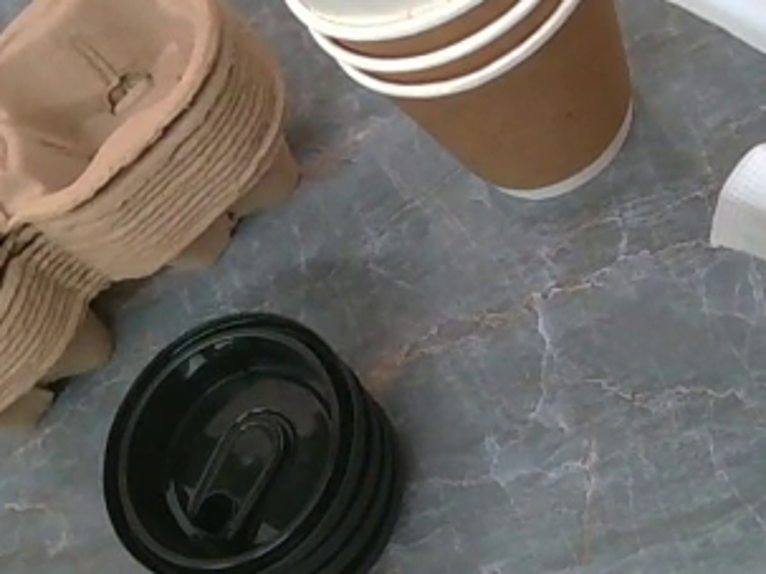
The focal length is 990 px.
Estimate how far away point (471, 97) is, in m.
0.278
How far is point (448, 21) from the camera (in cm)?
24.8
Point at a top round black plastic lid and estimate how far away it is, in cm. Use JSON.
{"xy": [233, 431], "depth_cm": 32.9}
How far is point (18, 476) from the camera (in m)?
0.432
